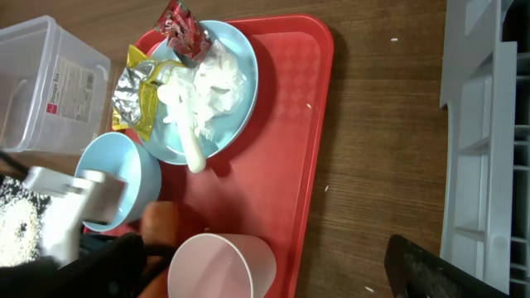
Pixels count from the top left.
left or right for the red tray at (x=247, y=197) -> left
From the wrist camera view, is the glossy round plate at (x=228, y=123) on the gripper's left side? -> yep
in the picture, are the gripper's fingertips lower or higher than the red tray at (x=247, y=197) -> lower
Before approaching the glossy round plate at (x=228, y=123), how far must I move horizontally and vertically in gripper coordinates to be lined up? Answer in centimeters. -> left 4 and down 3
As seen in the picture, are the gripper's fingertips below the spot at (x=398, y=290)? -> nope
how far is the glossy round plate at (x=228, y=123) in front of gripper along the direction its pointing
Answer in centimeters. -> 23
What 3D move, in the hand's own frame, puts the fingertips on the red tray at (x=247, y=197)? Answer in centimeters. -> left 2, down 10 and forward 17
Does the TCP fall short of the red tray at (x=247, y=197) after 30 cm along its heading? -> nope
